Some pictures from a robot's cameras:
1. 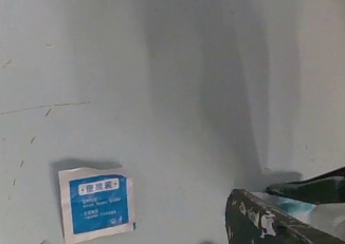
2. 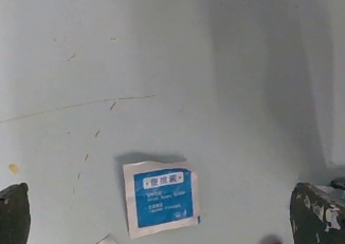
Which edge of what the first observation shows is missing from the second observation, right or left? right
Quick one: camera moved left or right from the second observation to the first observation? right
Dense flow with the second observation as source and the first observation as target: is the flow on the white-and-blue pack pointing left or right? left
